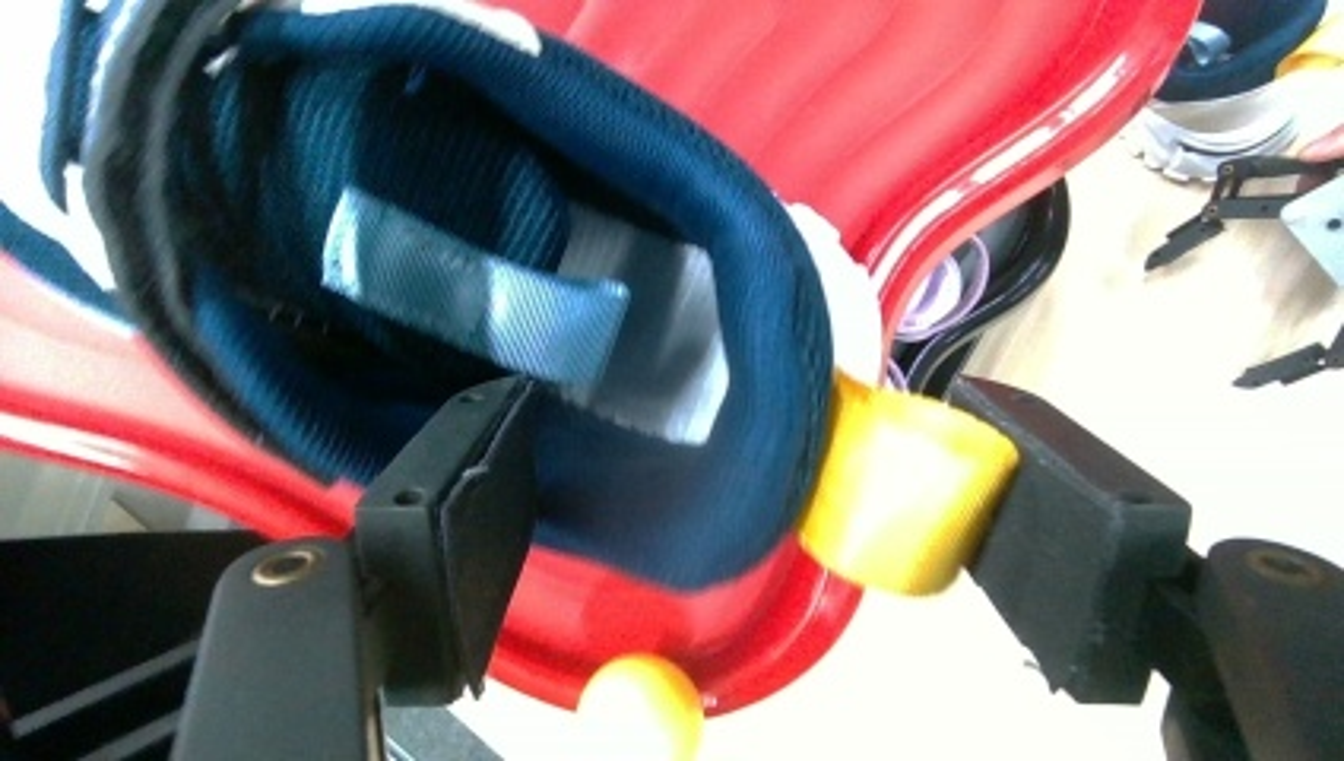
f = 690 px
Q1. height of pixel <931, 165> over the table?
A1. 311 millimeters

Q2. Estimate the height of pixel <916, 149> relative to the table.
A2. 313 millimeters

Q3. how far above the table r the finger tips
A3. 389 millimeters

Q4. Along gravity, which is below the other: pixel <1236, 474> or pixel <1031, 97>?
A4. pixel <1236, 474>

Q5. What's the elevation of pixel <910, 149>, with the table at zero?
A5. 313 millimeters

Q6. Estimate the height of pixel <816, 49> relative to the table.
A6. 327 millimeters

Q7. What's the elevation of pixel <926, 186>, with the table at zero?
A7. 312 millimeters

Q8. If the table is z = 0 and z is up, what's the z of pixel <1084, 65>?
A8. 309 millimeters

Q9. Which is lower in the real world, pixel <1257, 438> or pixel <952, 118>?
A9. pixel <1257, 438>

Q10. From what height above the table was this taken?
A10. 499 millimeters

